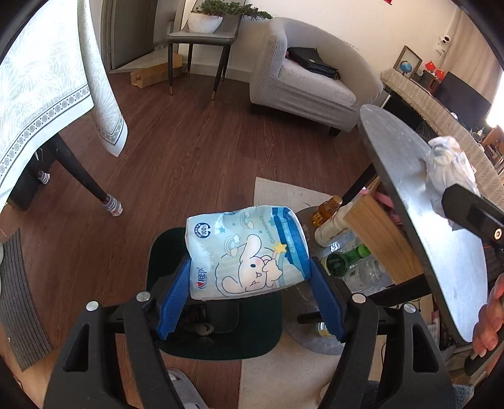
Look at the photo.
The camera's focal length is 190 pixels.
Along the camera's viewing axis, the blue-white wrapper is 0.115 m out.
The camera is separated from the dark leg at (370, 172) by 0.433 m.
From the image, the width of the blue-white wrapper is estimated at 0.072 m.
